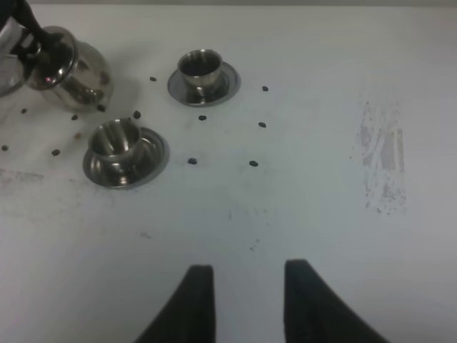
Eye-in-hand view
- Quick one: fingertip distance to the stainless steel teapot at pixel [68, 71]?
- 14.9 inches.
